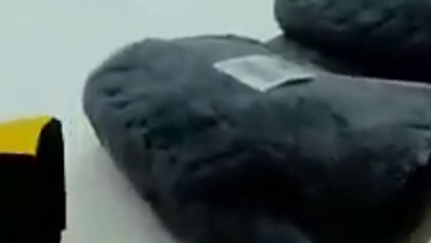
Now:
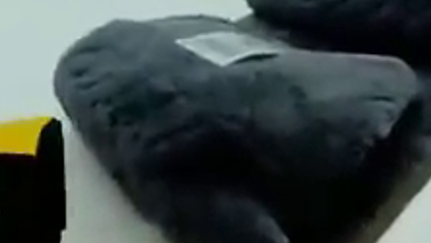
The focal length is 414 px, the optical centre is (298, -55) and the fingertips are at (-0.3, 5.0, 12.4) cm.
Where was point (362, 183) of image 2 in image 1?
[398, 207]
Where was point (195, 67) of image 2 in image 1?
[234, 91]
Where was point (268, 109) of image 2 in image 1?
[312, 137]
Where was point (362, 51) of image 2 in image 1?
[397, 77]
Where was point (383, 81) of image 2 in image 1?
[423, 109]
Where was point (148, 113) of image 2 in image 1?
[185, 137]
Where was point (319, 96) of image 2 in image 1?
[361, 124]
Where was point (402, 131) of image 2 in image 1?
out of view
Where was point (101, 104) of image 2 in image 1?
[136, 125]
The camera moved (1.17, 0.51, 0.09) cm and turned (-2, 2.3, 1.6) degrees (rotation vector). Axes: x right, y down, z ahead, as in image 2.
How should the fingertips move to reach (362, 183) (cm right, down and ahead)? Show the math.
Match in image 1: (398, 207)
Lens distortion: too large to triangulate
Depth by eye ≈ 13.0 cm
Right of the camera ≈ 2.3 cm
Down from the camera ≈ 8.6 cm
From the fingertips = (right, down, depth) - fingertips = (2.3, 8.6, 13.0) - (-0.3, 5.0, 12.4) = (2.6, 3.6, 0.6) cm
Between the fingers? no
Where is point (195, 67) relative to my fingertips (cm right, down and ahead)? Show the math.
Match in image 1: (234, 91)
Lens distortion: too large to triangulate
Depth by eye ≈ 16.2 cm
Right of the camera ≈ -4.3 cm
Down from the camera ≈ 5.0 cm
From the fingertips = (right, down, depth) - fingertips = (-4.3, 5.0, 16.2) - (-0.3, 5.0, 12.4) = (-4.0, 0.0, 3.8) cm
Between the fingers? no
